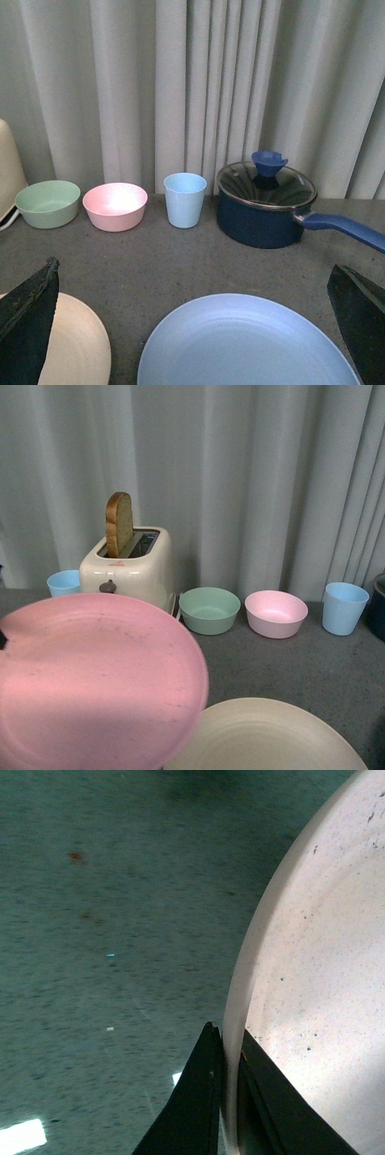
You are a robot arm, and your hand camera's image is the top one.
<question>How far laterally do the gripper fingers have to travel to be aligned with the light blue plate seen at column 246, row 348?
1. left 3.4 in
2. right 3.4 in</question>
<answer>2</answer>
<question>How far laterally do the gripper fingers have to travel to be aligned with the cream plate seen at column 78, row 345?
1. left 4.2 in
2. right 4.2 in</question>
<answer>1</answer>
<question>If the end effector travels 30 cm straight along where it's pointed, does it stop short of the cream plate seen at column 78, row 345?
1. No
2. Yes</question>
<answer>1</answer>
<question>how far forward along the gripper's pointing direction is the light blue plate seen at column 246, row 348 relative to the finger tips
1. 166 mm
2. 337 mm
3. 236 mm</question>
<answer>1</answer>
